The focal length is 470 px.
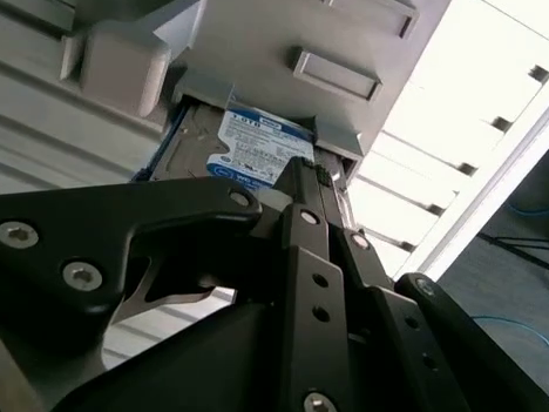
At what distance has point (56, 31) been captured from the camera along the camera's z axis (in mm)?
306

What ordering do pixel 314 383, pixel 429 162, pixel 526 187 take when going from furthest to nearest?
1. pixel 526 187
2. pixel 429 162
3. pixel 314 383

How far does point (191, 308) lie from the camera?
422 millimetres

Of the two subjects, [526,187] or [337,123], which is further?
[526,187]

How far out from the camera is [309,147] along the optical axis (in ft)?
0.961

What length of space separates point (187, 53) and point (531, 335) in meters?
1.569

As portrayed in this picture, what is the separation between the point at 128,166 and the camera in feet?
1.163

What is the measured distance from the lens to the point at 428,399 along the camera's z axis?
7.3 centimetres

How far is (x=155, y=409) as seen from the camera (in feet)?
0.200

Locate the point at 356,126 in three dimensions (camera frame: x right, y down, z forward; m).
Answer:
(0.057, -0.056, 0.327)

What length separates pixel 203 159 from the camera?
227mm

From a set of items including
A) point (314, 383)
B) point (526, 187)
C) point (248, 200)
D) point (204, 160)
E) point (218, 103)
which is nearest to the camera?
point (314, 383)

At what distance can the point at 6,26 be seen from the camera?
1.001ft

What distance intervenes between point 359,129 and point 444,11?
90 mm

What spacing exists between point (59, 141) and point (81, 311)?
31.4cm

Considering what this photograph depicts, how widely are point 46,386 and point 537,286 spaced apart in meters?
1.580

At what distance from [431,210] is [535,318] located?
1338 mm

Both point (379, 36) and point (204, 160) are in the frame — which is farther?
point (379, 36)

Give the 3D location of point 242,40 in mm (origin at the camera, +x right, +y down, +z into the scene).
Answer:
(-21, -106, 300)

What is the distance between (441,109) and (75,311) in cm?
31.0

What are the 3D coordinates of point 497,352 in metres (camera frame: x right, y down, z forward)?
(0.049, 0.032, 0.101)

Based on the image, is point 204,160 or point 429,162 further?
point 429,162

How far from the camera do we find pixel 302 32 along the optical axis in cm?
29.7
